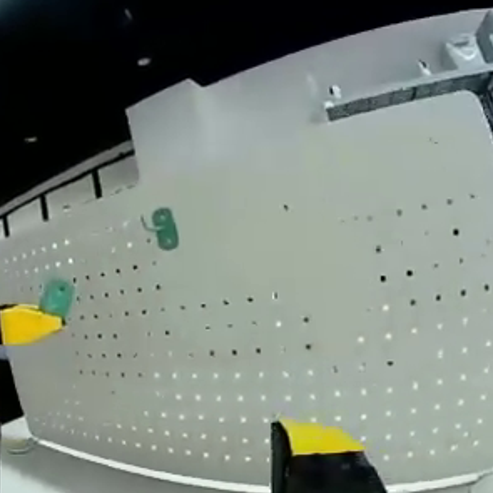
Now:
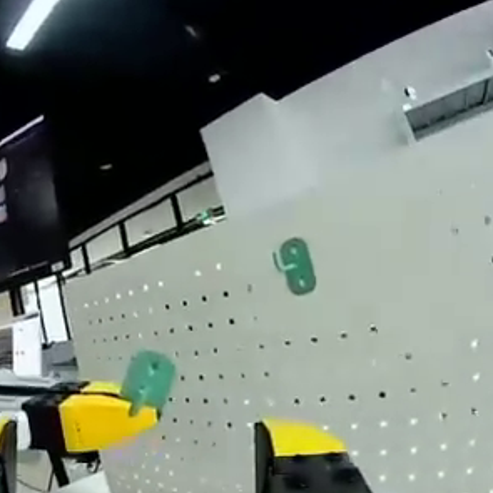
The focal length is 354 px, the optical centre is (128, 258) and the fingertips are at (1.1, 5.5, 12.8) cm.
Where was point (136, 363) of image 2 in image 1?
[48, 288]
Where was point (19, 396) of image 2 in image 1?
out of view
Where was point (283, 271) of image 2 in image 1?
[154, 231]
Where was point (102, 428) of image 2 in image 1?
[26, 327]
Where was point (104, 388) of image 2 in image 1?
[27, 306]
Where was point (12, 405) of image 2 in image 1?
out of view
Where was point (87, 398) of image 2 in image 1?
[16, 309]
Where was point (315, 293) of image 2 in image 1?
[179, 249]
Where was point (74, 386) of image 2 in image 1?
[1, 304]
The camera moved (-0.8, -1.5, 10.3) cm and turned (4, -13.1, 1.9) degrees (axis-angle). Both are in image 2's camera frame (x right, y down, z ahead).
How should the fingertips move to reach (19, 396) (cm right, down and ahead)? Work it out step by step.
Match in image 1: out of view, so can't triangulate
Depth ~ 17.9 cm
Right of the camera ~ -6.1 cm
Down from the camera ~ 7.7 cm
Offset = (right, down, depth) - fingertips = (-6.1, 7.7, 17.9) - (1.1, 5.5, 12.8) = (-7.2, 2.2, 5.1) cm
Between the fingers? no
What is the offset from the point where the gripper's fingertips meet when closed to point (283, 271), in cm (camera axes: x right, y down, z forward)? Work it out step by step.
Match in image 1: (154, 231)
Lens distortion: too large to triangulate
Depth ~ 26.7 cm
Right of the camera ~ 12.5 cm
Down from the camera ~ 1.1 cm
Offset = (right, down, depth) - fingertips = (12.5, 1.1, 26.7) - (1.1, 5.5, 12.8) = (11.4, -4.4, 13.9) cm
Between the fingers? no
